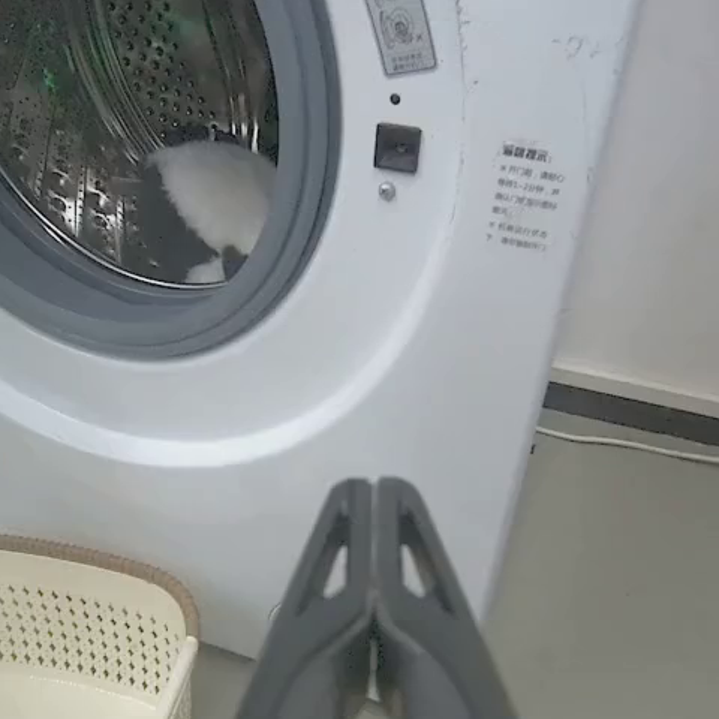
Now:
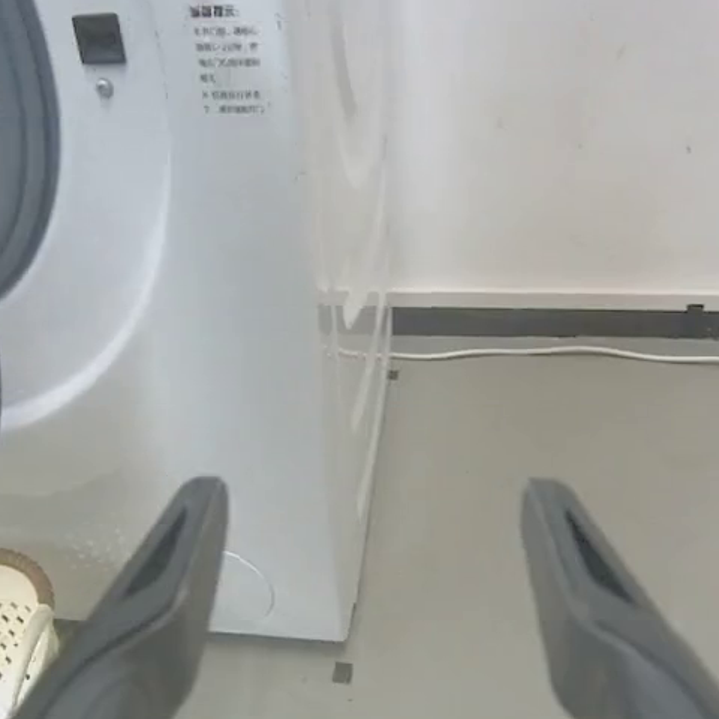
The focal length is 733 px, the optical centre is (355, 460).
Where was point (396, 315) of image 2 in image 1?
[548, 389]
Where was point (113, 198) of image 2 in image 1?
[361, 286]
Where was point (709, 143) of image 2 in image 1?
out of view
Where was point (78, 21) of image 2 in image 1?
[382, 128]
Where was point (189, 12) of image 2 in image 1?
[502, 149]
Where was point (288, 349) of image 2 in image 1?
[493, 460]
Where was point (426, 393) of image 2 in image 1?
[560, 473]
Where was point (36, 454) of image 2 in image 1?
[214, 491]
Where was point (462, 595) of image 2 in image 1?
[573, 701]
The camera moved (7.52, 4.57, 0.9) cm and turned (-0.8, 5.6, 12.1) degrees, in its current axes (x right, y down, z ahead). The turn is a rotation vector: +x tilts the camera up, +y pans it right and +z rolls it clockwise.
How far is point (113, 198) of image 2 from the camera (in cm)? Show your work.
Match in image 1: (361, 286)
Lens distortion: small
Corrected for the turn = (361, 286) rotated by (0.8, -5.6, -12.1) degrees = (251, 284)
Parallax in x = 251 - 113 = 138 px
Pixels from centre = 251 - 355 = -104 px
Depth = (focal length * move right - pixels from centre * move ahead) / parallax = (733 * 7.52 - (-104) * 0.9) / 138 = (5512.16 - (-93.6)) / 138 = 5605.76 / 138 = 40.6 cm
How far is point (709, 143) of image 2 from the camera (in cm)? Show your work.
Match in image 1: out of view, so can't triangulate
Estimated depth ~ 81.0 cm
